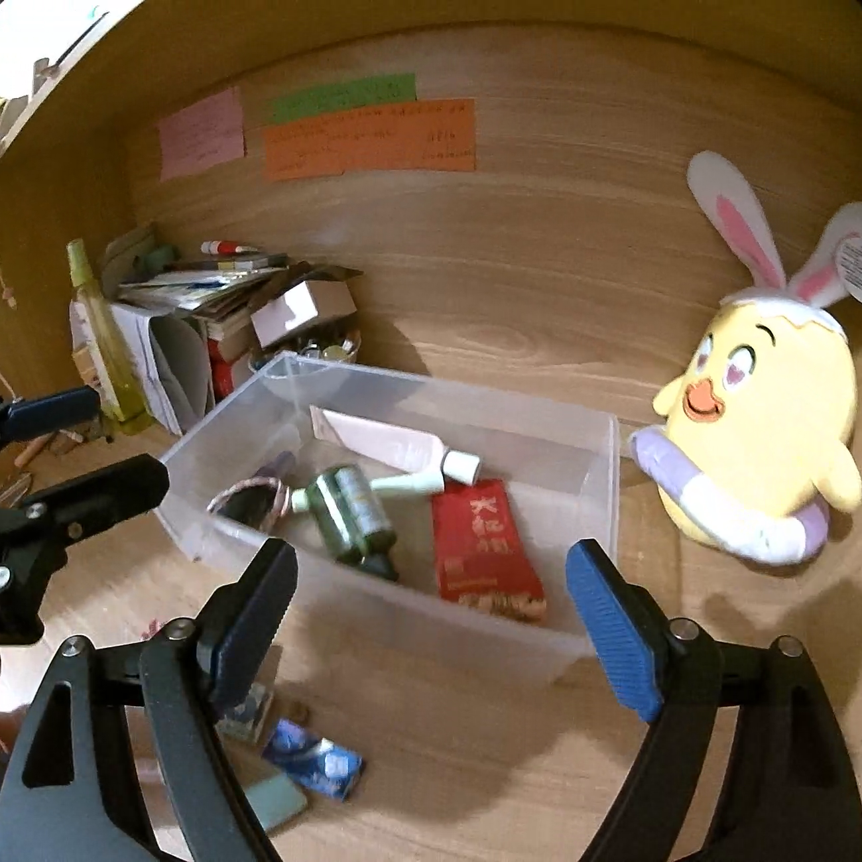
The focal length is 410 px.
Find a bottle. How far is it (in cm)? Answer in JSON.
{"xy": [357, 531], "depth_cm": 21.8}
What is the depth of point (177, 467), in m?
0.223
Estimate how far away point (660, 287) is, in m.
0.275
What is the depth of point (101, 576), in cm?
22.8
